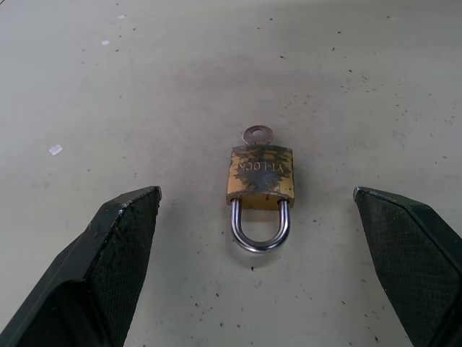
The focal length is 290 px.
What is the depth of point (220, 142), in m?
0.126
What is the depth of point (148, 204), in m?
0.093
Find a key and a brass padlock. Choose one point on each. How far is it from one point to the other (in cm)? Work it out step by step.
Key: pixel (254, 134), depth ≈ 12.6 cm
Brass padlock: pixel (261, 181), depth ≈ 9.9 cm
Offset in the image plane ≈ 2.0 cm
Depth offset = 12.6 − 9.9 = 2.7 cm
Total distance = √(offset in the image plane² + depth offset²) = √(2.0² + 2.7²) = 3.4 cm
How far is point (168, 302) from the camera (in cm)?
9.0
